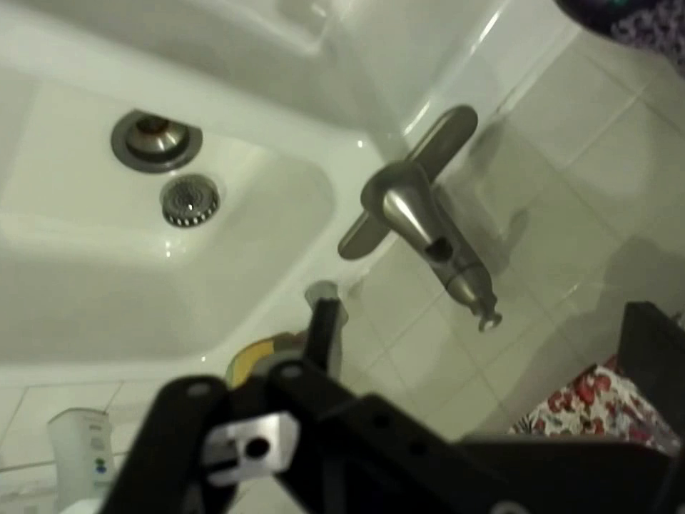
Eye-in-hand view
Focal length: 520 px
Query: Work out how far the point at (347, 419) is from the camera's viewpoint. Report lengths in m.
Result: 0.092 m
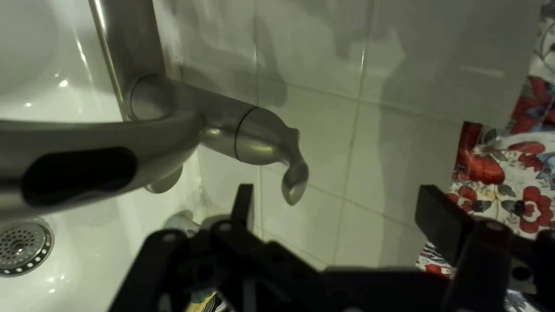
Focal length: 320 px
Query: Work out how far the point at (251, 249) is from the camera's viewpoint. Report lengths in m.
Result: 0.096 m
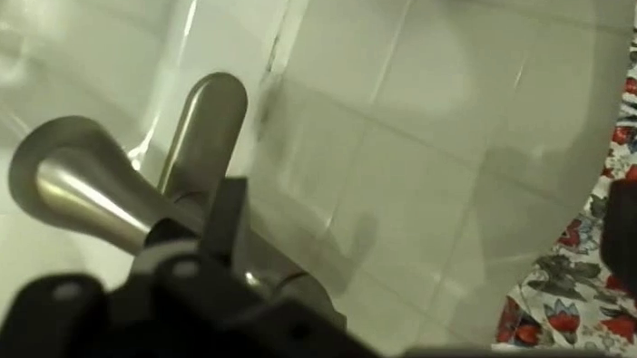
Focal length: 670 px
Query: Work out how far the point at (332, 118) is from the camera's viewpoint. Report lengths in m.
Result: 0.557 m
